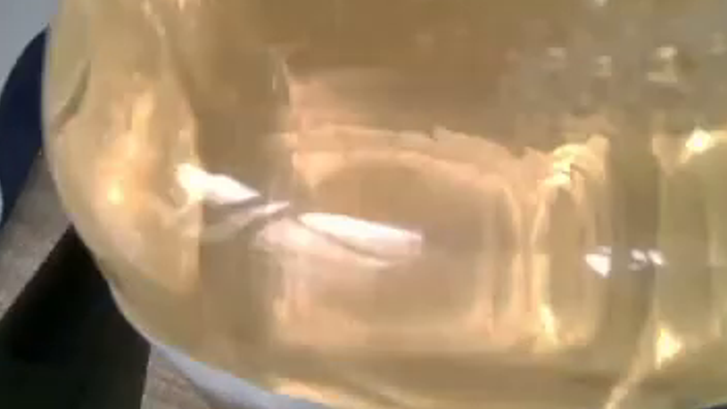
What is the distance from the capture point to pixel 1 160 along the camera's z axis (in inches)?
5.91

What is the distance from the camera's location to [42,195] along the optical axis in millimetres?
170

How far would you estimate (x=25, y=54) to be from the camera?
14.5cm

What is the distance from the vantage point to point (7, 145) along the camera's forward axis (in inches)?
5.94

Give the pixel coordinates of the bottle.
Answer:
[490, 170]
